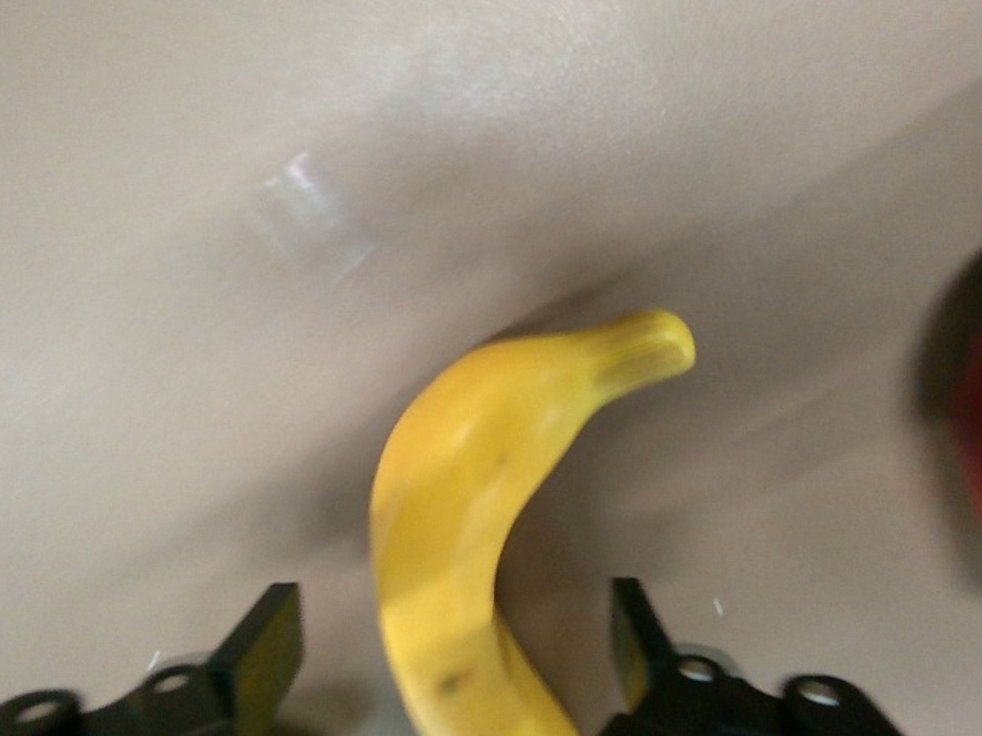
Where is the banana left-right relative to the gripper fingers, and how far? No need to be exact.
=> Roughly 5 mm right.
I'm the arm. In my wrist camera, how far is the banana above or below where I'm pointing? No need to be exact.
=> 48 mm up in the tool frame.
